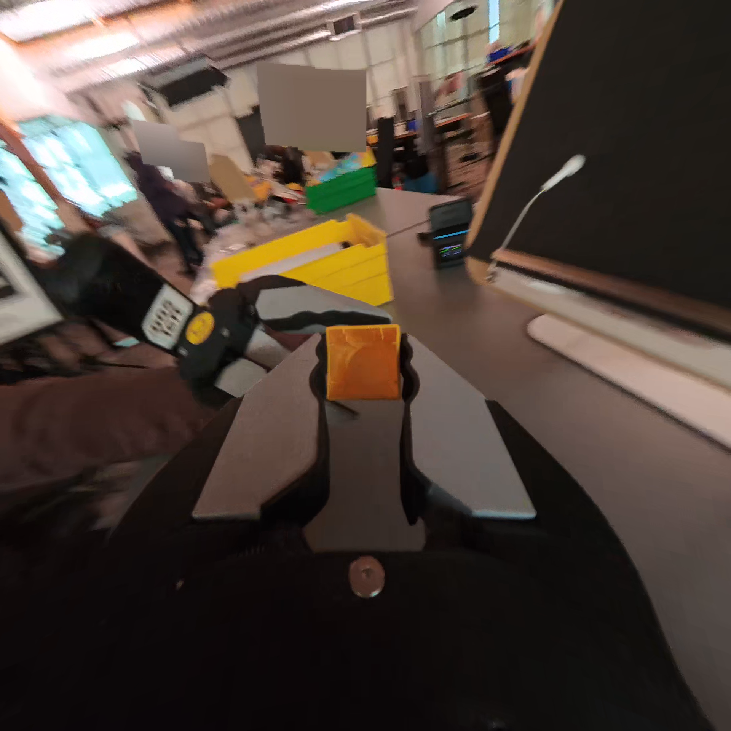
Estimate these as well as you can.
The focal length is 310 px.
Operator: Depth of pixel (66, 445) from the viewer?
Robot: Estimated at 32.3 cm.
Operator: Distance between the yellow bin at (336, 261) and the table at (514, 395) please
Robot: My estimate is 28.0 cm.
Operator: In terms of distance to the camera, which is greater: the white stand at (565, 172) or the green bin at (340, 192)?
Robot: It would be the green bin.
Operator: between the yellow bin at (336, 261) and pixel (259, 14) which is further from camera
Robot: Pixel (259, 14) is the more distant one.
